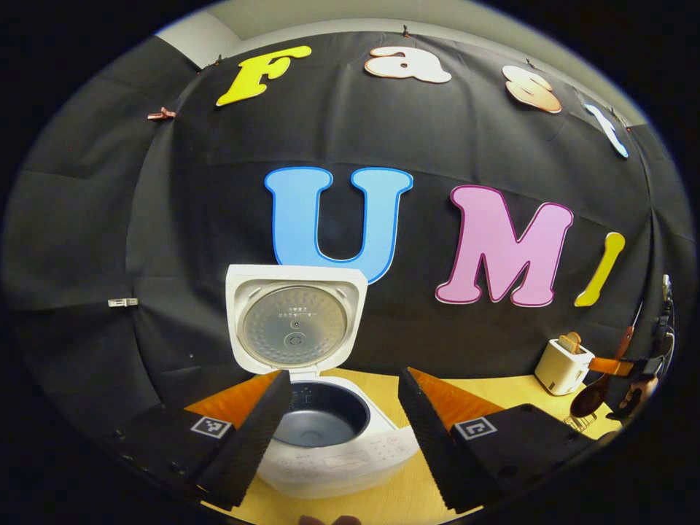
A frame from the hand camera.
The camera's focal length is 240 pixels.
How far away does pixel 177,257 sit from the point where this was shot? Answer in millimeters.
576mm.

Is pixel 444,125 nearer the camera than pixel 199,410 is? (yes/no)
No.

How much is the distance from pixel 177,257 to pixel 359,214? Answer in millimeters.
565mm.

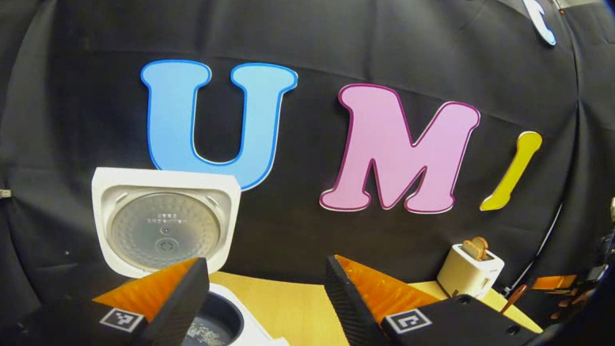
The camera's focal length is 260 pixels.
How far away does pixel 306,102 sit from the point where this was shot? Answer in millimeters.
477mm.

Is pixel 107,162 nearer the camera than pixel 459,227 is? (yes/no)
Yes.

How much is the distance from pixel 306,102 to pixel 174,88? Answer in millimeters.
278mm.

